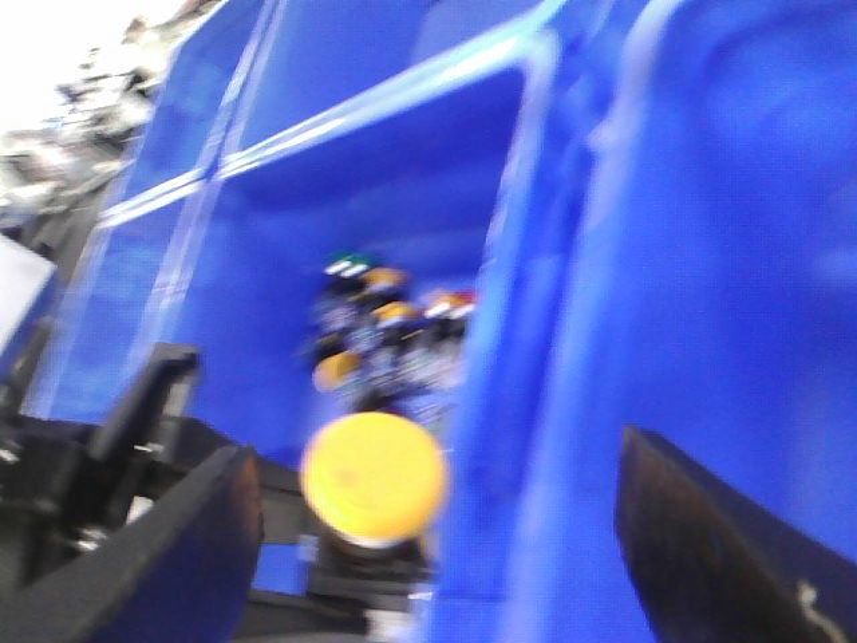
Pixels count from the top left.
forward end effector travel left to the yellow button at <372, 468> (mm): 56
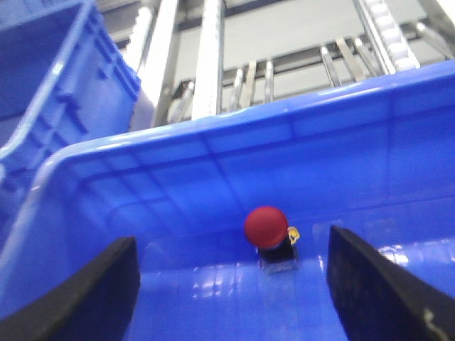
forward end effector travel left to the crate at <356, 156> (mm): 179
